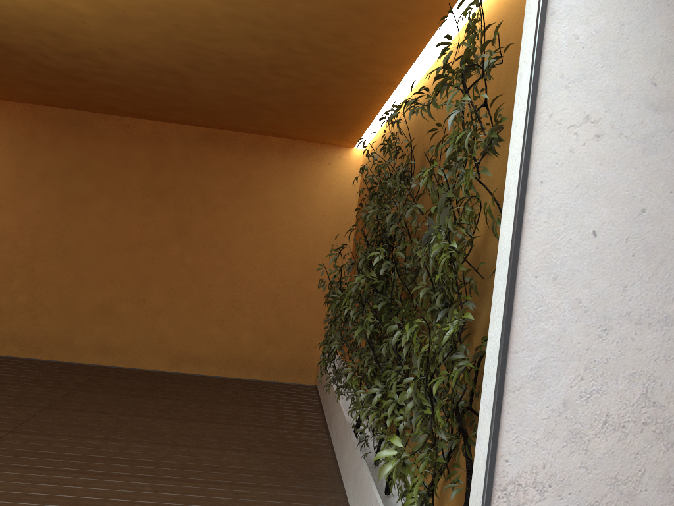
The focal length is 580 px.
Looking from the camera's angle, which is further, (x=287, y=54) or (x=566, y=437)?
(x=287, y=54)

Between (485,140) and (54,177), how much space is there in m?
6.18

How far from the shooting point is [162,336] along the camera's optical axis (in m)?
7.09

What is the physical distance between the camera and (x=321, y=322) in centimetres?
727

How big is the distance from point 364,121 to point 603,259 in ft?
14.7

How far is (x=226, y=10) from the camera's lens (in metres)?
3.51

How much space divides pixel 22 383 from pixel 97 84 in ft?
9.93

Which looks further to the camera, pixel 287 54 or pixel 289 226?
pixel 289 226

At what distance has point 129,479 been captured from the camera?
3.81 meters

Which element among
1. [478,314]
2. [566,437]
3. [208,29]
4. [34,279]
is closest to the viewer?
[566,437]

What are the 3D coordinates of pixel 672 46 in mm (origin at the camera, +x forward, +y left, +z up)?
(1646, -945, 582)

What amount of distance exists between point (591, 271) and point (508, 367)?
1.17 feet

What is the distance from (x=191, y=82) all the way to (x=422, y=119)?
226cm

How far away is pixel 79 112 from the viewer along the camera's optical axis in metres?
6.99

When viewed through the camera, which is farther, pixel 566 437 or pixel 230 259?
pixel 230 259

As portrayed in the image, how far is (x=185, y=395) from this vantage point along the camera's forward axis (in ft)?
19.8

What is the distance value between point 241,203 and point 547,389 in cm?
592

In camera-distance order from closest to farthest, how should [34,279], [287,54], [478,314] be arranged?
[478,314], [287,54], [34,279]

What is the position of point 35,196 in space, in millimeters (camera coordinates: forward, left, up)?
(6942, 3581, 669)

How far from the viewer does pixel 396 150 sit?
346 centimetres

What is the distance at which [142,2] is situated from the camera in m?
3.53

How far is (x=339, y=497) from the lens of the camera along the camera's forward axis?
12.8ft

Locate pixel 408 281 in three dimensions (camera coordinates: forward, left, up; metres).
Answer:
(3.22, -0.39, -0.15)
